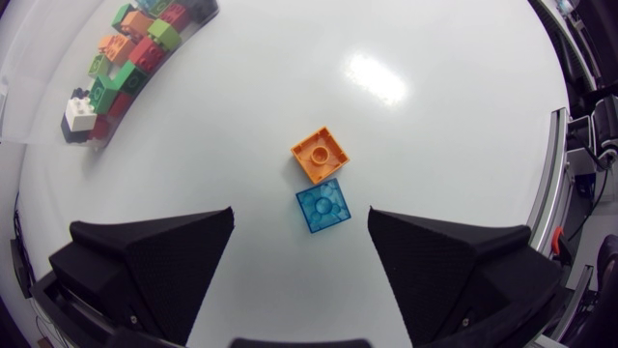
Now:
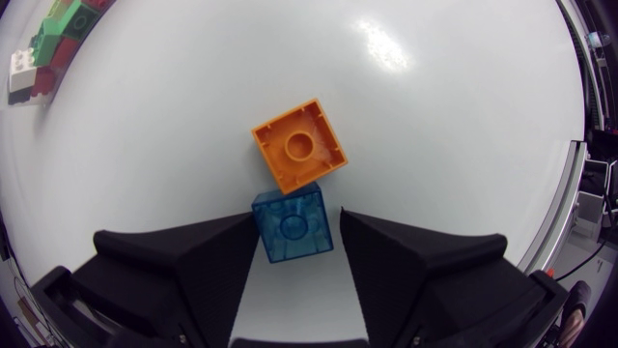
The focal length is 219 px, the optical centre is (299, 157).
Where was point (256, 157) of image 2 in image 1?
[294, 166]
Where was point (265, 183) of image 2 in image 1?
[301, 183]
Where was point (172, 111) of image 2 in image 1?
[230, 146]
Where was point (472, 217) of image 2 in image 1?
[457, 191]
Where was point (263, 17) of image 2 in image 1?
[283, 79]
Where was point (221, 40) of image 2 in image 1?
[258, 96]
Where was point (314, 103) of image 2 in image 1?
[324, 129]
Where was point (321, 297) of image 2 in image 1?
[350, 269]
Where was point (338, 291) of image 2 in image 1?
[362, 262]
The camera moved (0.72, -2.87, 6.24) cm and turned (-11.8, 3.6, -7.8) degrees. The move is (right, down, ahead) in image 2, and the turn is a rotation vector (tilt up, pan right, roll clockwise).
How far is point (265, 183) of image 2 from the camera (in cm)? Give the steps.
In image 1: (301, 183)
Lens distortion: small
Corrected for the turn = (301, 183) rotated by (11.8, -3.6, 7.8) degrees = (287, 137)
Shift in y = 137 − 183 = -46 px
Pixels from centre = 137 − 157 = -20 px
Depth = (focal length × move down − pixels from centre × move ahead) ÷ shift = (219 × (-2.87) − (-20) × 6.24) ÷ (-46) = (-628.53 − (-124.8)) ÷ (-46) = -503.73 ÷ (-46) = 11.0 cm
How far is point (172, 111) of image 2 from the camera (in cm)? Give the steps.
In image 1: (230, 146)
Lens distortion: too large to triangulate
Depth by eye ≈ 11.0 cm
